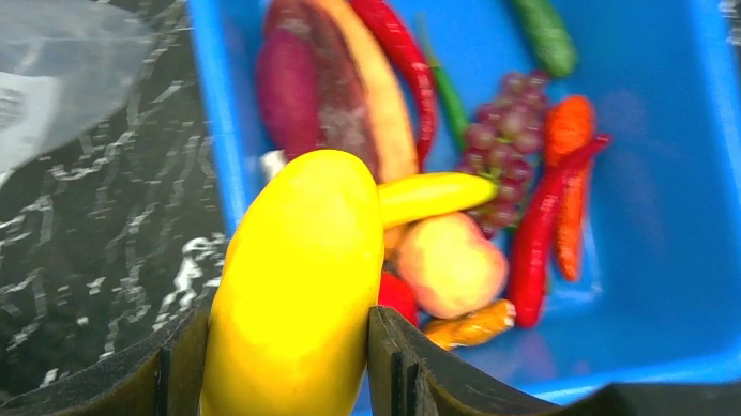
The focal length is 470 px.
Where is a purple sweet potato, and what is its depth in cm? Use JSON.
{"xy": [286, 64], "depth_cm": 32.9}
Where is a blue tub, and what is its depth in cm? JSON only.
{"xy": [659, 318], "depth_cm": 31.7}
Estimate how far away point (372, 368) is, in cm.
14.2
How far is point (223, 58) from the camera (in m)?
0.28
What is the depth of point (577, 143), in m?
0.35
